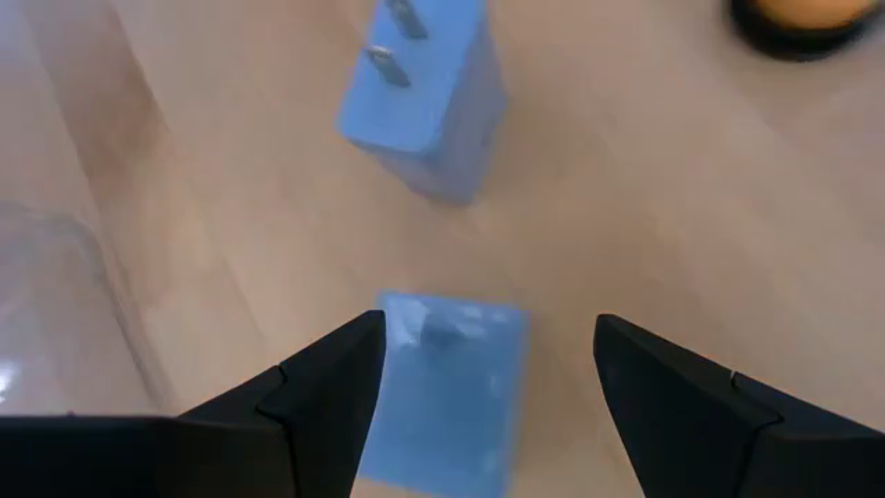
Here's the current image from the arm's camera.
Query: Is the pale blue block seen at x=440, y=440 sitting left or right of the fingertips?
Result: Left, judging by the image.
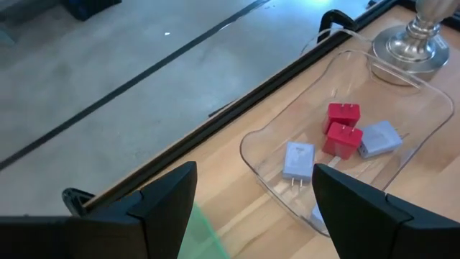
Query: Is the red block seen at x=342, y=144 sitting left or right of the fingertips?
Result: Right, judging by the image.
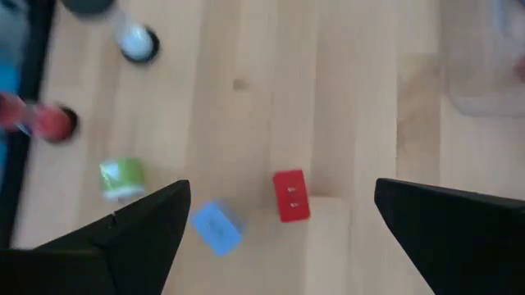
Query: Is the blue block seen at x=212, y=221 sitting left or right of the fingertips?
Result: Left, judging by the image.
